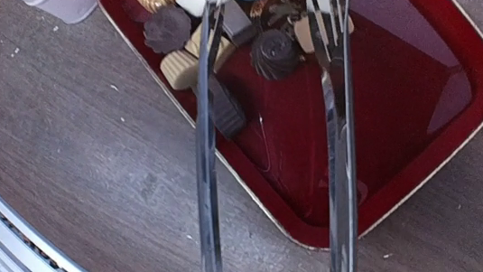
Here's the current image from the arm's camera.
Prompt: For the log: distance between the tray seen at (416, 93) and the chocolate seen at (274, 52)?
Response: 89 millimetres

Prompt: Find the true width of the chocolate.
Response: 27 millimetres

